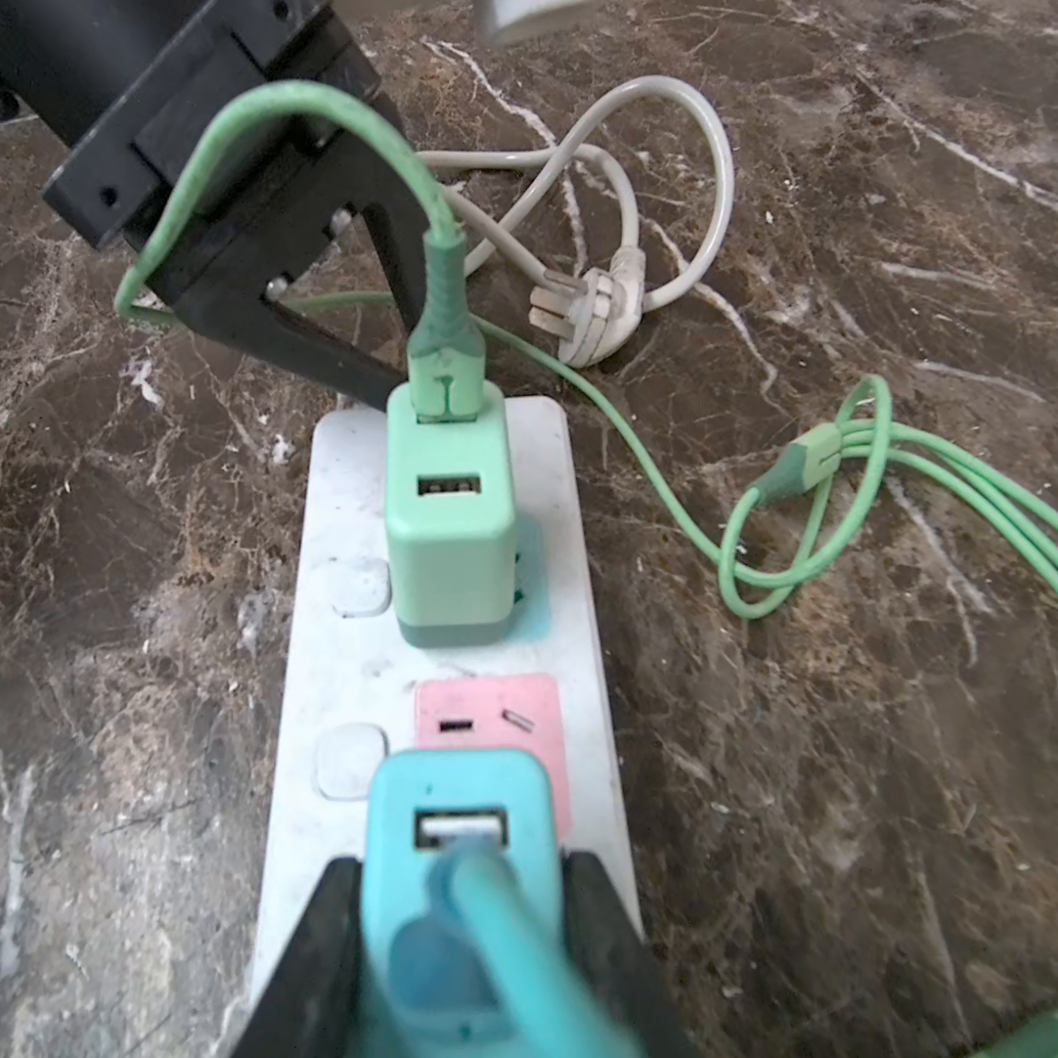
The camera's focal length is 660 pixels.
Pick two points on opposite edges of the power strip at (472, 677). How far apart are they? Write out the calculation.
Actual size ≈ 7.7 cm
Edges: (281, 705), (602, 658)
Apparent size = √((602 − 281)² + (705 − 658)²) = 324 px
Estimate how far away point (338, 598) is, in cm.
16.8
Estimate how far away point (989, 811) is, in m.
0.164
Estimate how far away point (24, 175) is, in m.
0.346
